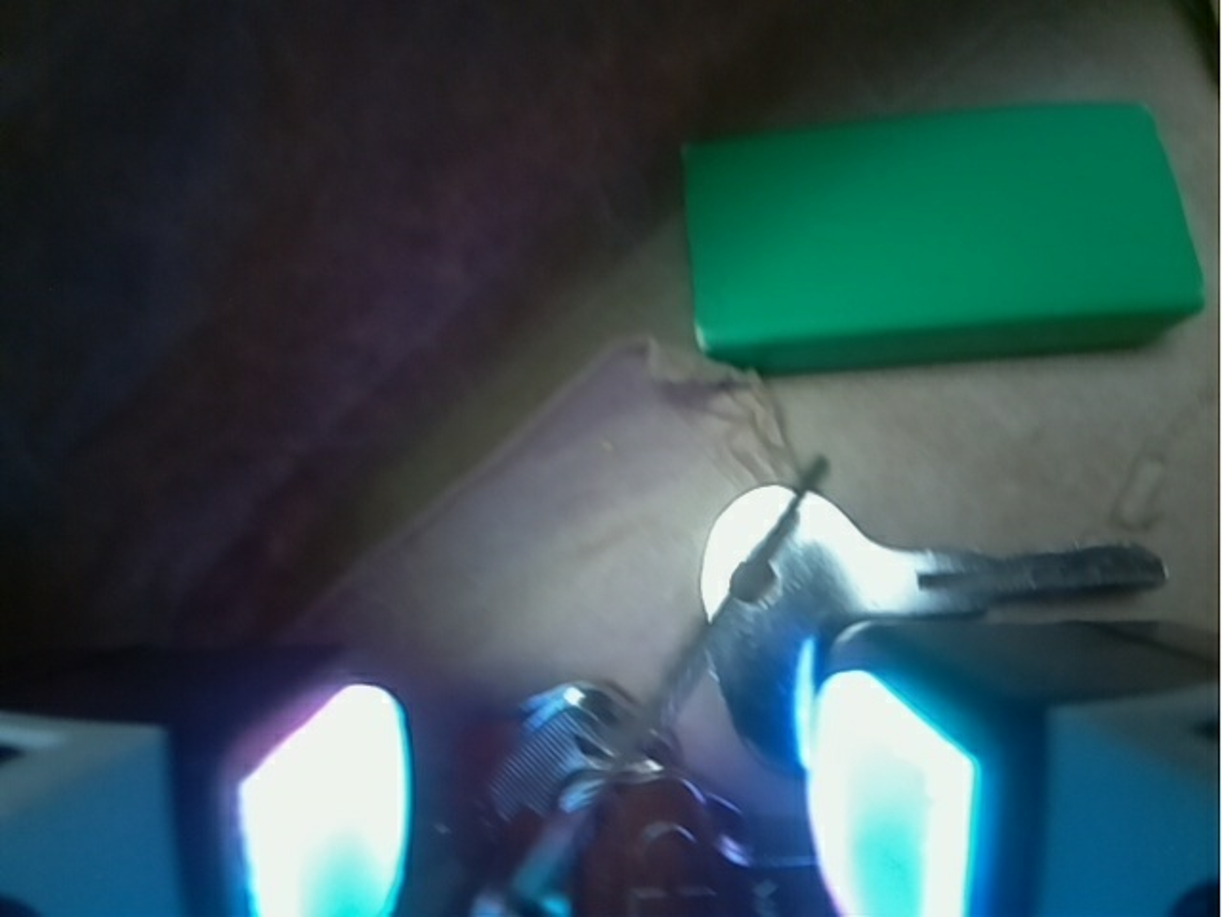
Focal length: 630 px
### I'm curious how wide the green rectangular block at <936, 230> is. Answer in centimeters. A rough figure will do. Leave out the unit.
3

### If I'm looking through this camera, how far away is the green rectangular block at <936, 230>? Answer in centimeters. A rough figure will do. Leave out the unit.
7

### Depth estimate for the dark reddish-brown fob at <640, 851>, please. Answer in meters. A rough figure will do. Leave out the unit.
0.07

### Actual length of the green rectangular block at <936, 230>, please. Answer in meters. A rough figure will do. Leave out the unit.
0.06

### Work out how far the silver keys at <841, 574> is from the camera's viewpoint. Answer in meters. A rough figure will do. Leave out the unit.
0.08

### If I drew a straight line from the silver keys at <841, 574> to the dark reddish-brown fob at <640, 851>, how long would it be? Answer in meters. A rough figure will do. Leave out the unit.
0.04

